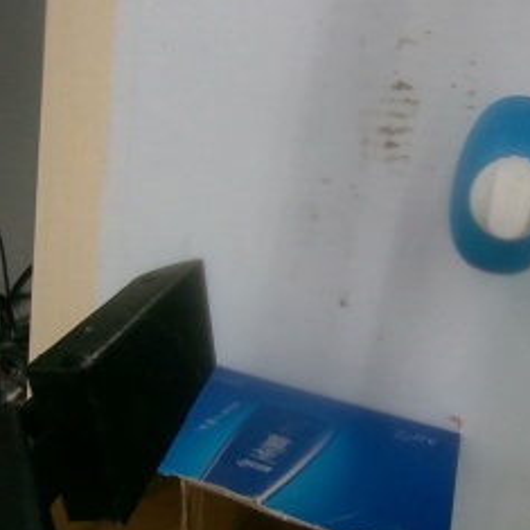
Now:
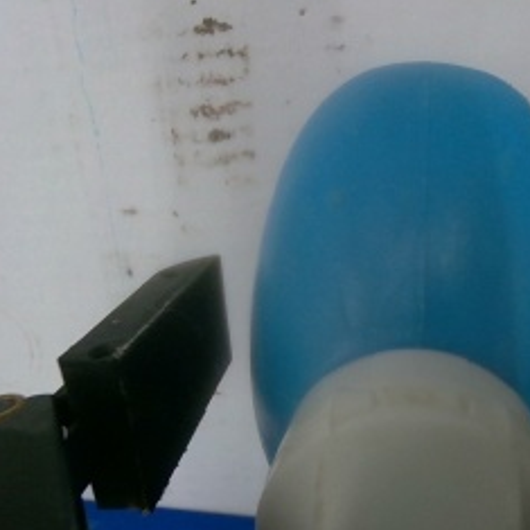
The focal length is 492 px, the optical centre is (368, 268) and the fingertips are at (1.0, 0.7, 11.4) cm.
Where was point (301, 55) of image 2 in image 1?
[447, 108]
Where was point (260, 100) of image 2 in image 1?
[419, 129]
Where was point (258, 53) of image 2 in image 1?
[423, 103]
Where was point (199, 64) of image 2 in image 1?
[389, 104]
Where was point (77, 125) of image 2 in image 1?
[308, 127]
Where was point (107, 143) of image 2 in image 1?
[323, 139]
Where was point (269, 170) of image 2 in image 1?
[415, 168]
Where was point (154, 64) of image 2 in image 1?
[363, 101]
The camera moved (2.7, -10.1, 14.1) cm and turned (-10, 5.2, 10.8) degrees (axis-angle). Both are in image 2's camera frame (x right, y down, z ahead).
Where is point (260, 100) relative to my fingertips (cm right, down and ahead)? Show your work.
In image 1: (419, 129)
Lens distortion: small
With the camera's turn undone = (419, 129) rotated by (10, -5.2, -10.8) degrees = (339, 28)
Shift in x = 339 − 260 = 79 px
Pixels from centre = 339 − 368 = -29 px
Depth = (focal length × move right − pixels from centre × move ahead) ÷ shift = (492 × 2.7 − (-29) × 14.1) ÷ 79 = (1328.4 − (-408.9)) ÷ 79 = 1737.3 ÷ 79 = 22.0 cm
Right of the camera = (x − centre x) × depth ÷ focal length = (260 − 368) × 22.0 ÷ 492 = -4.8 cm
Down from the camera = (y − centre y) × depth ÷ focal length = (100 − 268) × 22.0 ÷ 492 = -7.5 cm
From the fingertips = (right, down, depth) − fingertips = (-4.8, -7.5, 22.0) − (1.0, 0.7, 11.4) = (-5.8, -8.2, 10.6) cm
Is that point where the fingertips would close? no
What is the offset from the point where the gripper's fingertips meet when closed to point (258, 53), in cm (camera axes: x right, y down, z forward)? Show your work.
In image 1: (423, 103)
Lens distortion: small
With the camera's turn undone = (423, 103) rotated by (10, -5.2, -10.8) degrees = (338, -2)
Shift in x = 338 − 258 = 80 px
Pixels from centre = 338 − 368 = -30 px
Depth = (focal length × move right − pixels from centre × move ahead) ÷ shift = (492 × 2.7 − (-30) × 14.1) ÷ 80 = (1328.4 − (-423)) ÷ 80 = 1751.4 ÷ 80 = 21.9 cm
Right of the camera = (x − centre x) × depth ÷ focal length = (258 − 368) × 21.9 ÷ 492 = -4.9 cm
Down from the camera = (y − centre y) × depth ÷ focal length = (53 − 268) × 21.9 ÷ 492 = -9.6 cm
From the fingertips = (right, down, depth) − fingertips = (-4.9, -9.6, 21.9) − (1.0, 0.7, 11.4) = (-5.9, -10.3, 10.5) cm
Is that point where the fingertips would close? no
